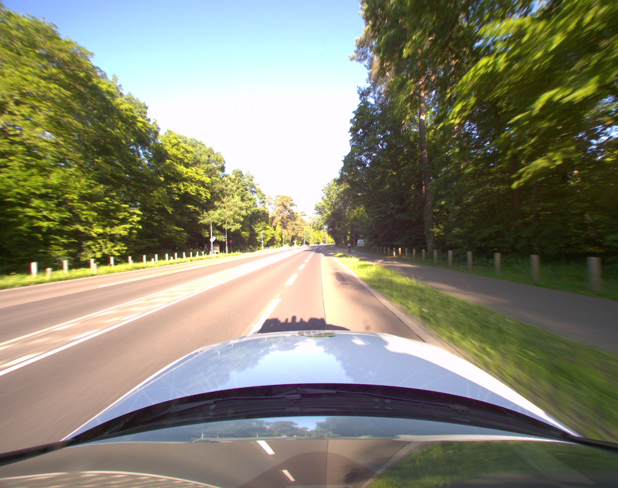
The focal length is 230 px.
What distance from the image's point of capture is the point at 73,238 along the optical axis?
17.0 meters

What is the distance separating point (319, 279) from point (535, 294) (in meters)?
6.69

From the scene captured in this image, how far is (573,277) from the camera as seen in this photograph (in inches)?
295

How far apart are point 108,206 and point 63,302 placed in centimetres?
1586

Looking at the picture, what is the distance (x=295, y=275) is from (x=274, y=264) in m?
6.91

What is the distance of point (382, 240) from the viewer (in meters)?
34.1

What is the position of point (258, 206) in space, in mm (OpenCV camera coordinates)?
(-14562, -9420, 61266)

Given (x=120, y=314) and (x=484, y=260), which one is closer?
(x=120, y=314)

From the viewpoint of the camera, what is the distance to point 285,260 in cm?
2240

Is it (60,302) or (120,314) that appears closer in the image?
(120,314)

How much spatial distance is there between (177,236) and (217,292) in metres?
26.2

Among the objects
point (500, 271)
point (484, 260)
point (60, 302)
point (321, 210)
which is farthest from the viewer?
point (321, 210)

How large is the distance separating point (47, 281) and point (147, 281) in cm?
471

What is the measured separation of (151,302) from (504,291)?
9.70 meters

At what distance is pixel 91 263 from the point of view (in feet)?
52.3

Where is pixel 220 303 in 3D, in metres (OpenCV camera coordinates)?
(-2.43, 1.58, 6.06)

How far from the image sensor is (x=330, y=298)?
6.45 m

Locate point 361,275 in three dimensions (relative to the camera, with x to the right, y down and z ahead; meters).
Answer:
(2.30, 1.54, 11.05)

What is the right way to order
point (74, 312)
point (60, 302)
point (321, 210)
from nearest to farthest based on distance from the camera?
1. point (74, 312)
2. point (60, 302)
3. point (321, 210)

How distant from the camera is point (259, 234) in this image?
6629cm

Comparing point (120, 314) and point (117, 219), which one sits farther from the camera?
point (117, 219)

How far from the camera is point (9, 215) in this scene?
16.0 m

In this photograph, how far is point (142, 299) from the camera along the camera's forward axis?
675 centimetres
